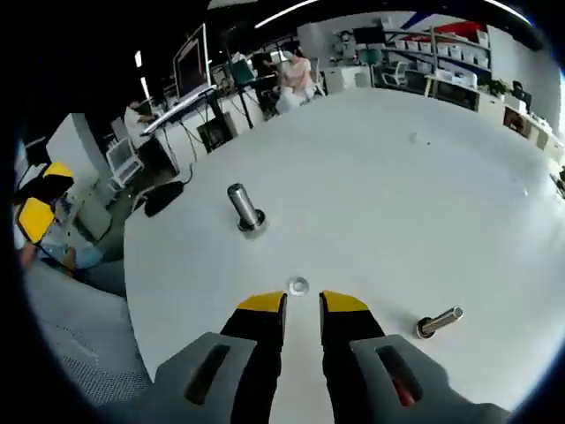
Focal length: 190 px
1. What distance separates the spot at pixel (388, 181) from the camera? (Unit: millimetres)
248
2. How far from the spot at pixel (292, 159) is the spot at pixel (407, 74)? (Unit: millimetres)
5219
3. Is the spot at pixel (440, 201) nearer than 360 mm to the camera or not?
Yes
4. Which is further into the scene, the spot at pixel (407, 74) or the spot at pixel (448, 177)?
spot at pixel (407, 74)
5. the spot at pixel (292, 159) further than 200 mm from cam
Yes
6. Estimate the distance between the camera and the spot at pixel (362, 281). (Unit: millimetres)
158
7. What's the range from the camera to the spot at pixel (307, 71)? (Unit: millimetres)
1754
